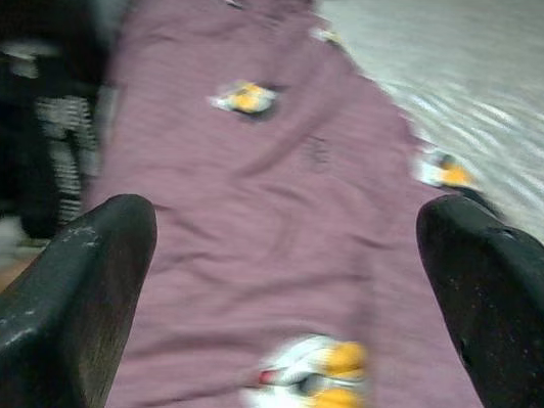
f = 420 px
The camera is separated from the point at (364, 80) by 68.9 cm.
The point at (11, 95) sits 89.0 cm from the camera.
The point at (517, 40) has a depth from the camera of 94.1 cm.
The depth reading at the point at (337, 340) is 30.8 cm.
